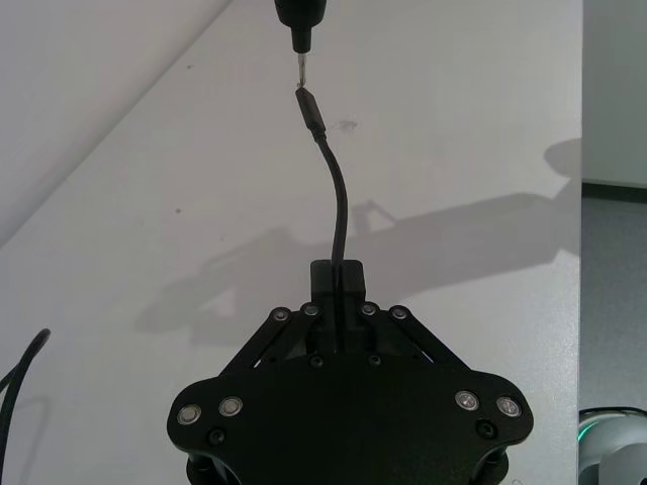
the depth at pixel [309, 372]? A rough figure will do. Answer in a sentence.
It's 114 mm away.
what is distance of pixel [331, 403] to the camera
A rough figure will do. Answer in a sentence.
Its depth is about 105 mm.
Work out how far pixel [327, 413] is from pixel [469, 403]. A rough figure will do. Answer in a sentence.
They're about 38 mm apart.
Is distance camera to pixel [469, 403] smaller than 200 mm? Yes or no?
Yes.
